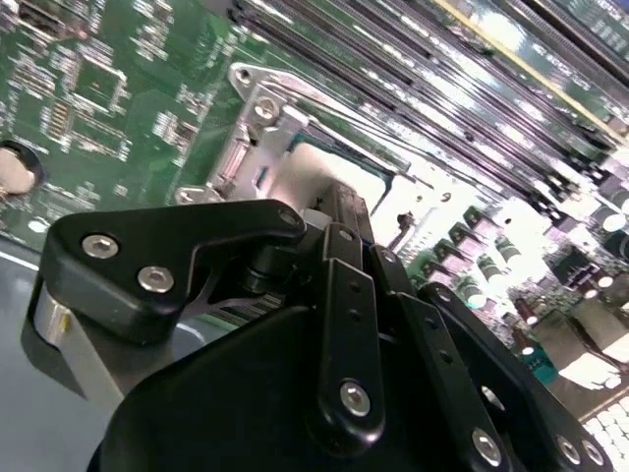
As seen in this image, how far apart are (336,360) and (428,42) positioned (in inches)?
4.44

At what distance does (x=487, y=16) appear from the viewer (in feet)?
0.42

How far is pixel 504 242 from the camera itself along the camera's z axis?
0.585 feet

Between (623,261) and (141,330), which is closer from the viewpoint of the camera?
(141,330)

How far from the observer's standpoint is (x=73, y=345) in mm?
73

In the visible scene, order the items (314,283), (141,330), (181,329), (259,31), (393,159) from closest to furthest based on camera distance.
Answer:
(141,330), (314,283), (259,31), (393,159), (181,329)

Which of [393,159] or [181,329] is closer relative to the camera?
[393,159]

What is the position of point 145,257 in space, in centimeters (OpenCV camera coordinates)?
(-3.3, 0.5, 7.7)

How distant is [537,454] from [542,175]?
11.4cm

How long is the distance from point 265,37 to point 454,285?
0.14 metres

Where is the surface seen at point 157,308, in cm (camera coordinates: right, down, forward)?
(-2.8, 1.4, 6.9)

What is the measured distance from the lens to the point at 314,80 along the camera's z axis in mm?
140

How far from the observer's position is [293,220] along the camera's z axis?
0.12 metres

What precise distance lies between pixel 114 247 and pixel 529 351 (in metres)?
0.20

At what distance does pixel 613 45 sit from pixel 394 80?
7.5cm

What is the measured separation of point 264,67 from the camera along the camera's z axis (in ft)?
0.45

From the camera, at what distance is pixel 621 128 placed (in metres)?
0.15

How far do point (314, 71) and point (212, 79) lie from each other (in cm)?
3.7

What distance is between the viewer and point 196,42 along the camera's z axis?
0.14 metres

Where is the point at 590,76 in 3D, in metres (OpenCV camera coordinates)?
(0.099, -0.056, 0.138)

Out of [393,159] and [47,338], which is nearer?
[47,338]

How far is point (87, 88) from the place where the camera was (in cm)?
14.3

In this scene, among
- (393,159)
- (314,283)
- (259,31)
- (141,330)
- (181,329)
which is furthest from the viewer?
(181,329)
